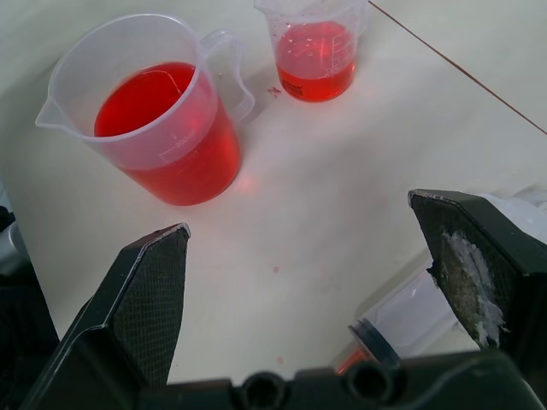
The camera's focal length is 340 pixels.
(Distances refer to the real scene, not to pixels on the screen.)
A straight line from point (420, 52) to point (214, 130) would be 198 mm long.
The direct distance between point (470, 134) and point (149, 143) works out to 229 mm.
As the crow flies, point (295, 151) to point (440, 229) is 188 mm.
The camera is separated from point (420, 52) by 287 mm.
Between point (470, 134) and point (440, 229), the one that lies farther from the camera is point (470, 134).
